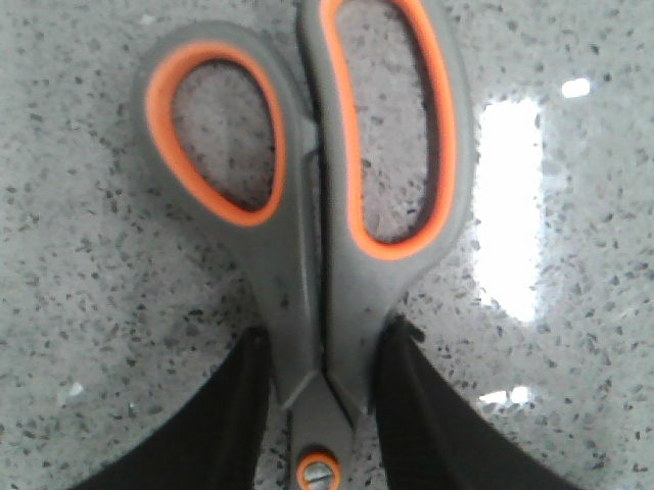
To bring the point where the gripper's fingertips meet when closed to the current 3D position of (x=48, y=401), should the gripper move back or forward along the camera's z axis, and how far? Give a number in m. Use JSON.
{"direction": "forward", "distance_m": 0.019}

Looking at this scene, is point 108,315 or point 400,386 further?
point 108,315

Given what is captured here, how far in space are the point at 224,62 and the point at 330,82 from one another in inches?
1.17

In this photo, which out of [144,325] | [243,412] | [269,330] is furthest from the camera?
[144,325]

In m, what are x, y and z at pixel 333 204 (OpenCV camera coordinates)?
(0.001, -0.004, 0.110)

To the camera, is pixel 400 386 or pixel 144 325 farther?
pixel 144 325

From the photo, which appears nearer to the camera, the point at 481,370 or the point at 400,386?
the point at 400,386

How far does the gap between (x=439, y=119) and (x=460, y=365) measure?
5.9cm

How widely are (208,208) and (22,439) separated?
86 mm

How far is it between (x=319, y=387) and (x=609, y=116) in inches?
3.53

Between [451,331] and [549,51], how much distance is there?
69 mm

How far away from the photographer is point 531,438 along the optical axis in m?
0.123

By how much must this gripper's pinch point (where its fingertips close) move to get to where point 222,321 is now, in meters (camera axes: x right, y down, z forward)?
(-0.026, -0.008, 0.012)

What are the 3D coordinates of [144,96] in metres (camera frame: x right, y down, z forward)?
(-0.041, -0.029, 0.114)

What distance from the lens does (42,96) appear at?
12.9 centimetres

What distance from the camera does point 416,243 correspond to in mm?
111

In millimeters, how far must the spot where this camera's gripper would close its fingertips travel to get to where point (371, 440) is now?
26

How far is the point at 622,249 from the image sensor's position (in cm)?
11.8

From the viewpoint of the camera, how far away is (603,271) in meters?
0.119

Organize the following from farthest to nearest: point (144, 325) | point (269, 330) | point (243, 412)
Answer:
1. point (144, 325)
2. point (269, 330)
3. point (243, 412)

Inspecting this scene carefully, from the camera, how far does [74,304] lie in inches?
5.20

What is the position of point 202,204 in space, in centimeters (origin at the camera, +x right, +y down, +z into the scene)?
(-2.8, -0.4, 11.2)

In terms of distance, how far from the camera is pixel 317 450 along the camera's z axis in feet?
0.373

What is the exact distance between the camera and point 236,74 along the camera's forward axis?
123mm

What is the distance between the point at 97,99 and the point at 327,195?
0.065 m

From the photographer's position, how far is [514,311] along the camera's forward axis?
0.121m

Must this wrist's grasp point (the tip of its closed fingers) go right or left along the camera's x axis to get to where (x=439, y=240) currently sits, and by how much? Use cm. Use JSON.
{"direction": "right", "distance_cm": 2.5}
